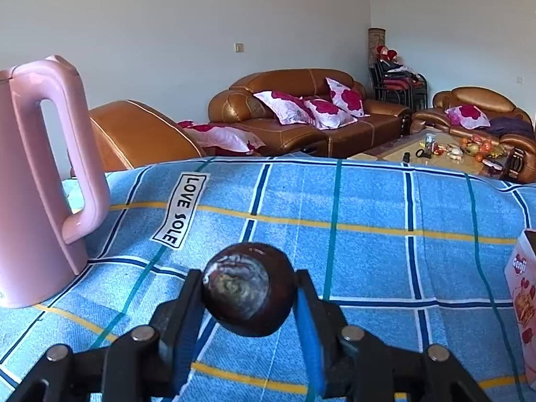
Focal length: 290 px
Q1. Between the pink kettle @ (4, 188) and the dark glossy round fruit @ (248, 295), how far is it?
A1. 22.6 centimeters

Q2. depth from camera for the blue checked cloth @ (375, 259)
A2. 24.2 centimeters

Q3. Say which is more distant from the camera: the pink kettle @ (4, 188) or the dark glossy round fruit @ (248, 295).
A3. The pink kettle

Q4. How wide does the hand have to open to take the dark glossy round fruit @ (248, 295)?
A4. 3.7 centimeters

